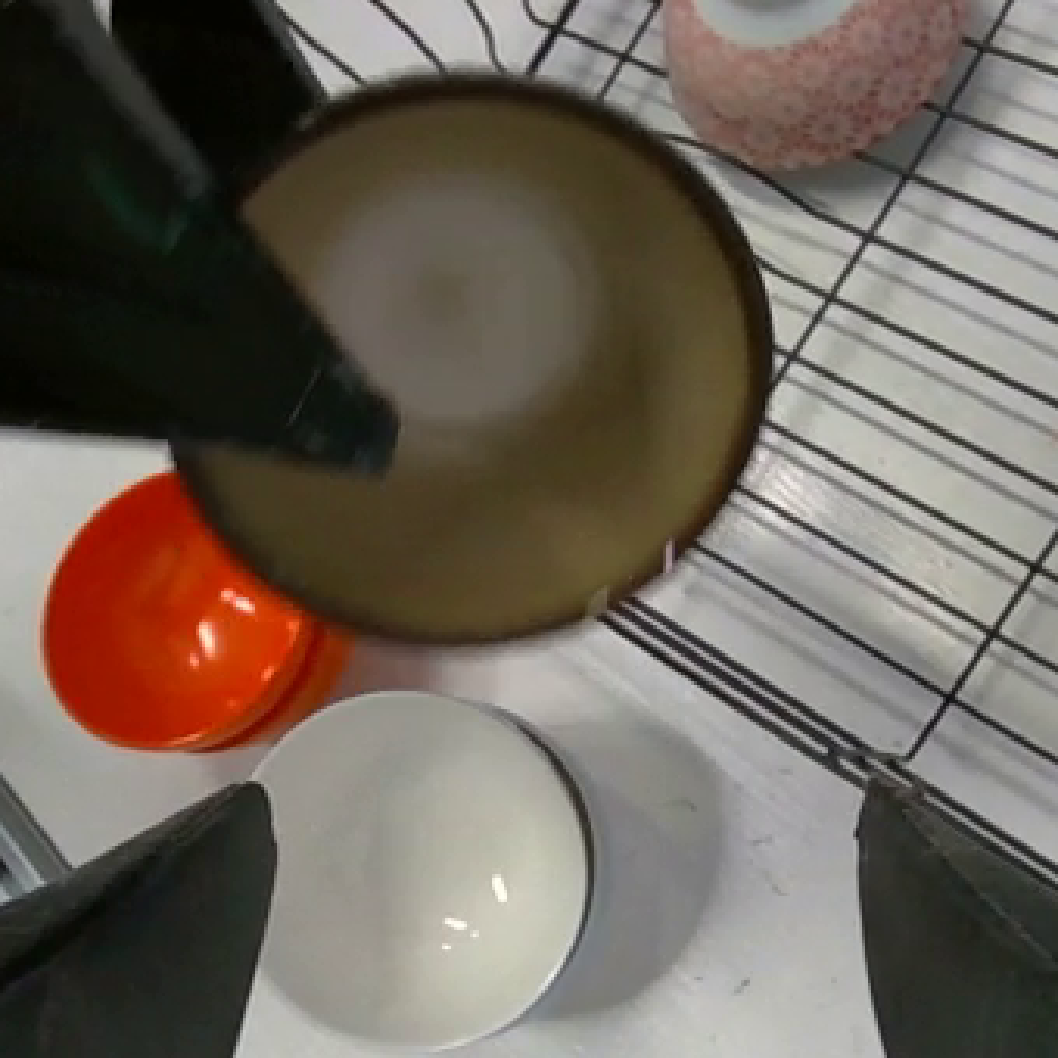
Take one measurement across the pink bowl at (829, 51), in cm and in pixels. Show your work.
Physical span ≈ 10.4 cm
Edge pixels: (667, 49), (956, 49)
Apparent span = 956 - 667 = 289 px
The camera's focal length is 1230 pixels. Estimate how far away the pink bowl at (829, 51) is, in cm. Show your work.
Distance from the camera = focal length · physical span / apparent span = 1230 · 10.4 / 289 = 44.3 cm
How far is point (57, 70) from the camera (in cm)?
17.4
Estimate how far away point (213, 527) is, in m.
0.230
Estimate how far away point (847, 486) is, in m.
0.452
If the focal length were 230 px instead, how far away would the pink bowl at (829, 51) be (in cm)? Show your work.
Distance from the camera = focal length · physical span / apparent span = 230 · 10.4 / 289 = 8.3 cm
